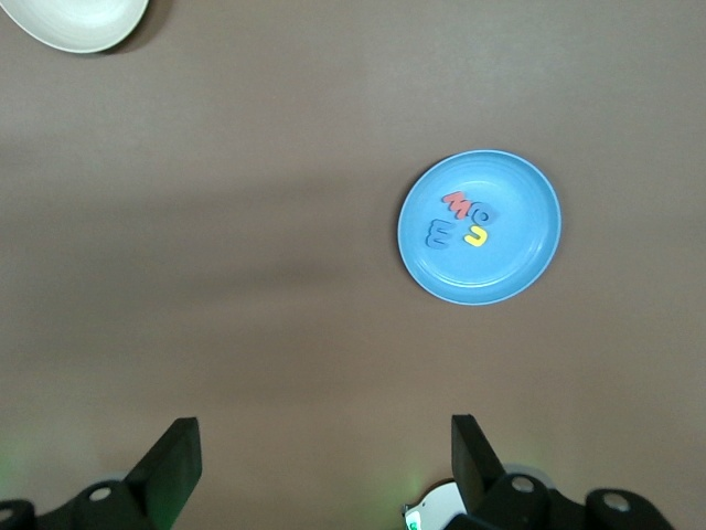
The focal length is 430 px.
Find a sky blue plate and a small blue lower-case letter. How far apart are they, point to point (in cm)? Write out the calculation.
Sky blue plate: at (479, 231), depth: about 54.4 cm
Small blue lower-case letter: at (437, 240), depth: about 55.2 cm
Gap across the image: about 5.3 cm
Depth gap = 55.2 - 54.4 = 0.8 cm
Total distance = sqrt(gap across the image^2 + depth gap^2) = sqrt(5.3^2 + 0.8^2) = 5.4 cm
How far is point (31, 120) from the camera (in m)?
0.546
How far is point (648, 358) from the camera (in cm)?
59.0
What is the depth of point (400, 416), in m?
0.655
